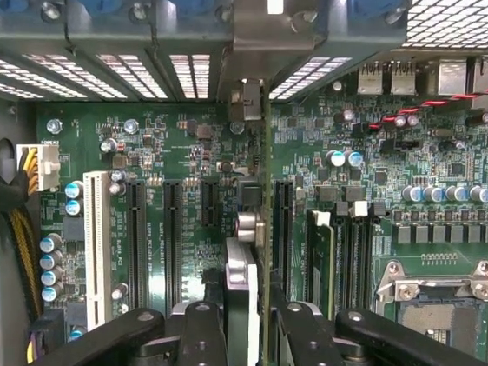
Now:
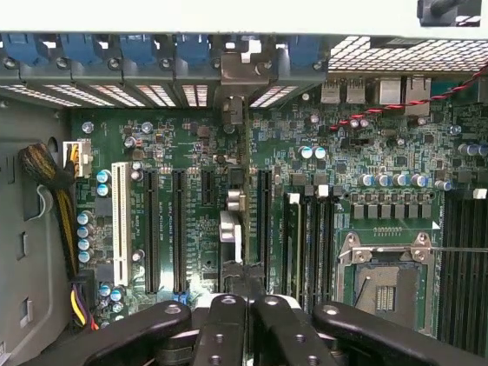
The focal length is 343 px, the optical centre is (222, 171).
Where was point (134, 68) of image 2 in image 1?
[85, 20]
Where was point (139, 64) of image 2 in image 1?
[92, 12]
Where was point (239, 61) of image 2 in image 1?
[263, 9]
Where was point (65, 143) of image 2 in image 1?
[20, 147]
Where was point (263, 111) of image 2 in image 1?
[281, 105]
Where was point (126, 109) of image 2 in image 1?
[104, 102]
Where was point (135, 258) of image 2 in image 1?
[115, 296]
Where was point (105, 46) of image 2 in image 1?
out of view
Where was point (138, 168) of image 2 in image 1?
[119, 179]
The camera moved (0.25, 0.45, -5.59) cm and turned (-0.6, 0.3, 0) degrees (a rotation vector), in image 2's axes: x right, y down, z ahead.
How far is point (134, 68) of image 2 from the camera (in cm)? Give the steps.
Match in image 1: (85, 20)
Lens distortion: small
Without the rotation = (85, 20) rotated by (0.6, -0.3, 0) degrees = (82, 15)
Parallax in y = 15 - 68 = -53 px
Pixels from centre = 15 - 171 = -156 px
Depth = (focal length * move down - pixels from centre * move ahead) / parallax = (343 * 0.45 - (-156) * (-5.59)) / (-53) = (154.35 - 872.04) / (-53) = -717.69 / (-53) = 13.5 cm
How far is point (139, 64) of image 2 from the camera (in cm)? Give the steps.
Match in image 1: (92, 12)
Lens distortion: small
Without the rotation = (92, 12) rotated by (0.6, -0.3, 0) degrees = (89, 7)
Parallax in y = 7 - 64 = -57 px
Pixels from centre = 7 - 171 = -164 px
Depth = (focal length * move down - pixels from centre * move ahead) / parallax = (343 * 0.45 - (-164) * (-5.59)) / (-57) = (154.35 - 916.76) / (-57) = -762.41 / (-57) = 13.4 cm
